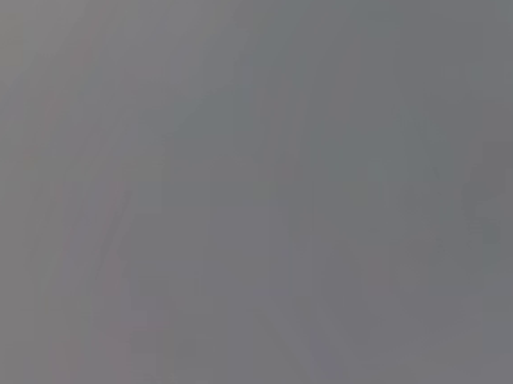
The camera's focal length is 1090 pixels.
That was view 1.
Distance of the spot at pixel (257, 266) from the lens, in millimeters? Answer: 370mm
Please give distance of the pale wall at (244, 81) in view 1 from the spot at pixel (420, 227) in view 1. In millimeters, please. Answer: 87mm
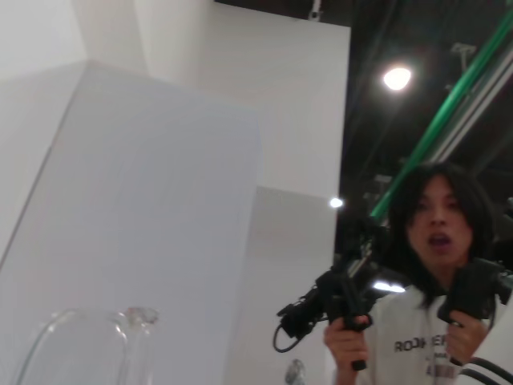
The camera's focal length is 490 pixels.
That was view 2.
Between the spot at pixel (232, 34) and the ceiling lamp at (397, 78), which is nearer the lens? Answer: the spot at pixel (232, 34)
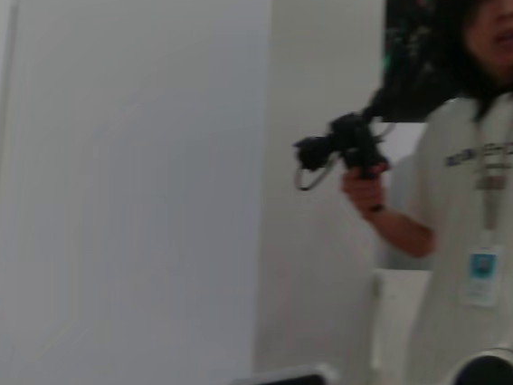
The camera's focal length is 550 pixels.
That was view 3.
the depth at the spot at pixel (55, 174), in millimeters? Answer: 841mm
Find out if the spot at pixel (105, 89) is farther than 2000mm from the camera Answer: nope
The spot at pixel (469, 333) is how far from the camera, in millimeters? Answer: 1055mm
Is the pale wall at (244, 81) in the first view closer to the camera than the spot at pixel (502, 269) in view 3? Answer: yep
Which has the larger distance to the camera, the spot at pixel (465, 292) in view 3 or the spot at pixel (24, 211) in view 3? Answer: the spot at pixel (465, 292) in view 3
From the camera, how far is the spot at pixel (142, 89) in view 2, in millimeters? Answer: 1050mm
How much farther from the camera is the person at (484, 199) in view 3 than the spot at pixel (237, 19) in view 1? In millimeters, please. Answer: 709mm
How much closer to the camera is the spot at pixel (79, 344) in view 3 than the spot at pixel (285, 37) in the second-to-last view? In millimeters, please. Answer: 1862mm
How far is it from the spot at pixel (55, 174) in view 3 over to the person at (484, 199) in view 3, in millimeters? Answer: 786mm
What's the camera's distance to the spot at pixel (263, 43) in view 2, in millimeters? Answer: 2622mm
